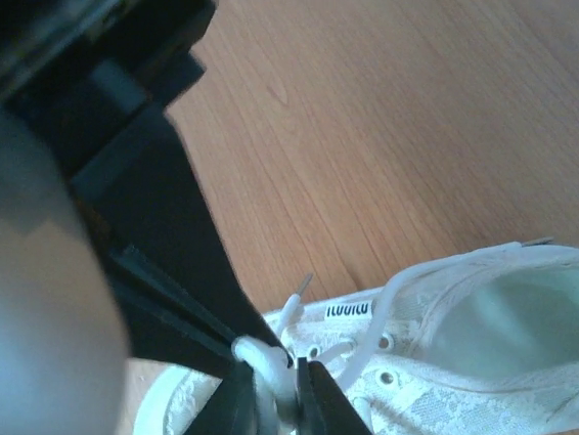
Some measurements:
Gripper pointing at the sneaker with under 40 millimeters of offset from its axis? Return a boolean.
false

How much does the wrist need to advance for the fingertips to be even with the small label?
Approx. 77 millimeters.

Which way must you shift to be aligned with the small label: left or right?
Right, as far as I can tell.

How far past the fingertips, in the pointing direction, is the sneaker?
Approx. 57 millimeters.

